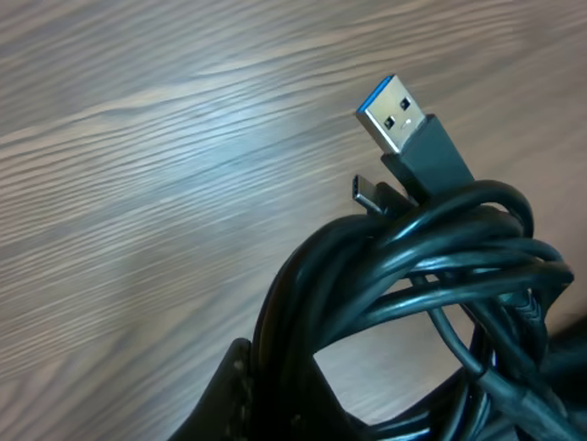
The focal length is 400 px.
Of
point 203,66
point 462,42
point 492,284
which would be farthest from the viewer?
point 462,42

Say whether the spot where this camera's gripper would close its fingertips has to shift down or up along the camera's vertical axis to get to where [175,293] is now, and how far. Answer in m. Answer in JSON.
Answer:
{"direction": "down", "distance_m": 0.023}

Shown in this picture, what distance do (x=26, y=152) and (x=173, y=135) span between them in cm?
10.5

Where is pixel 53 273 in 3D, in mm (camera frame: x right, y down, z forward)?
(-176, 39, 284)

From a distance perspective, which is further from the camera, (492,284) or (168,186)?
(168,186)

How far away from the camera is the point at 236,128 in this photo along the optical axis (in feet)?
1.040

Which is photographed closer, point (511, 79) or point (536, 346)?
point (536, 346)

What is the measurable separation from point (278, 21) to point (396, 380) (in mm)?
321

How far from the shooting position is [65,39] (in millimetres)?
287

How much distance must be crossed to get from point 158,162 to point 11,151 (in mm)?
103

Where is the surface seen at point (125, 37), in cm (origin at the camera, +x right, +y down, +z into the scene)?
(-12.9, -14.0, 29.7)

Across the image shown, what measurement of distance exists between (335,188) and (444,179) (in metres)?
0.246

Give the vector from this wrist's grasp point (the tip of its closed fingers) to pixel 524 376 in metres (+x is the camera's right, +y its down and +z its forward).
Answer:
(0.066, 0.008, 0.012)

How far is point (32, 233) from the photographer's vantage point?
28.1 cm

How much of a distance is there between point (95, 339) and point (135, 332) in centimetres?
2.8

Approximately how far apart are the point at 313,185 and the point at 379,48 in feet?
0.442

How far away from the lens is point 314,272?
0.085 meters

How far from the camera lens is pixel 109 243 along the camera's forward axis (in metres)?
0.293

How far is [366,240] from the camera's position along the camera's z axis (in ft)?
0.290

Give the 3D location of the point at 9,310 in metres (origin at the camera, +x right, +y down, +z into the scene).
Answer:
(-0.205, 0.065, 0.277)

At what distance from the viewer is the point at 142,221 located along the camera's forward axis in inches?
11.77

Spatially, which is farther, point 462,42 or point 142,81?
point 462,42

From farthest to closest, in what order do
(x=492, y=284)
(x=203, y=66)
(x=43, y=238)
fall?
(x=203, y=66) → (x=43, y=238) → (x=492, y=284)

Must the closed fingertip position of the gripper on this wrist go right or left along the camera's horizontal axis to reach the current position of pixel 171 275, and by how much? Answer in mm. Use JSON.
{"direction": "left", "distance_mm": 90}

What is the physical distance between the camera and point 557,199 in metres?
0.391

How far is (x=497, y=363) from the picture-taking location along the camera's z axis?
10.6 cm

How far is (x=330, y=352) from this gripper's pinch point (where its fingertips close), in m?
0.254
